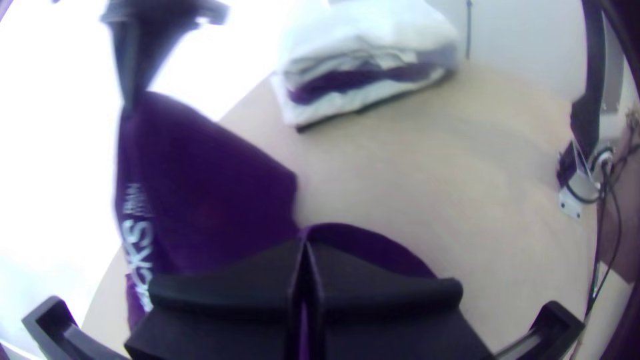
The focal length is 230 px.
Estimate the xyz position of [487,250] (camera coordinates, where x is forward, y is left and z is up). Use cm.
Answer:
(18.1, -19.7, -7.1)

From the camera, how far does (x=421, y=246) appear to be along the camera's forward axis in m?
0.215

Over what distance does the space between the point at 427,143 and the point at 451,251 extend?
154 millimetres

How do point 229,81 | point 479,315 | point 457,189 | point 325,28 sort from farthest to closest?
point 229,81 → point 325,28 → point 457,189 → point 479,315

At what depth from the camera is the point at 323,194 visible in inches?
11.50

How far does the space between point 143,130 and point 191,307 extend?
14.3 cm

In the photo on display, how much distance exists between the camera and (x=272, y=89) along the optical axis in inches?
19.46

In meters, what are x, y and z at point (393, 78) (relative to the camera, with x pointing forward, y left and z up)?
(0.327, -0.146, 0.173)

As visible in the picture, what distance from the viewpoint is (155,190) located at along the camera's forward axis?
14.0 cm

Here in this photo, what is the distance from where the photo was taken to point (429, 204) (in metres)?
0.236

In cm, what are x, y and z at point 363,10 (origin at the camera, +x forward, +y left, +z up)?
(31.1, -10.4, 30.7)

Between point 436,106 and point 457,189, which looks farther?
point 436,106

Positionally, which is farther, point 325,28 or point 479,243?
point 325,28

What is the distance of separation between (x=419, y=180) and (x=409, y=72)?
0.624 feet

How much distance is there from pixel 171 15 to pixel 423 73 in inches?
14.36

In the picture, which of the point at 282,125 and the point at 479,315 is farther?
the point at 282,125

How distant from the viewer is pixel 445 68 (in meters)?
0.308

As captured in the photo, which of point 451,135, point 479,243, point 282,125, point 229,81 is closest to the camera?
point 479,243

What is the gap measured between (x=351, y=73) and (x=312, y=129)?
0.364ft

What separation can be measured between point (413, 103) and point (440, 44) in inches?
4.71

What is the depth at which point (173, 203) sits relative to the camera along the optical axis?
0.485 ft

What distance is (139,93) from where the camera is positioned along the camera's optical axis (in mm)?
119

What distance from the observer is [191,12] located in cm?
11.2
